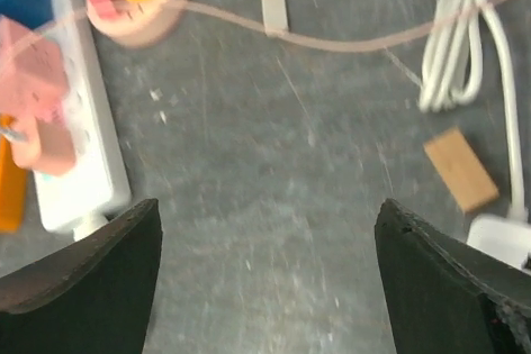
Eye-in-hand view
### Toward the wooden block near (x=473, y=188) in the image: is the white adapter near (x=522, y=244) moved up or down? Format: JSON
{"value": "up"}

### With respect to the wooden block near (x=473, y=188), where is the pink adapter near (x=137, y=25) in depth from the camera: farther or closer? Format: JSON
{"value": "farther"}

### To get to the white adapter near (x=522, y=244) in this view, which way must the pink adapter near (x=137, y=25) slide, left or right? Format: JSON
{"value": "right"}

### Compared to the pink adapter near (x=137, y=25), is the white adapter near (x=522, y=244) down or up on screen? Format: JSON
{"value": "down"}

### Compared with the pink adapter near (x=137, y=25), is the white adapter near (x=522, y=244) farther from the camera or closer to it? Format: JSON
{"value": "closer"}

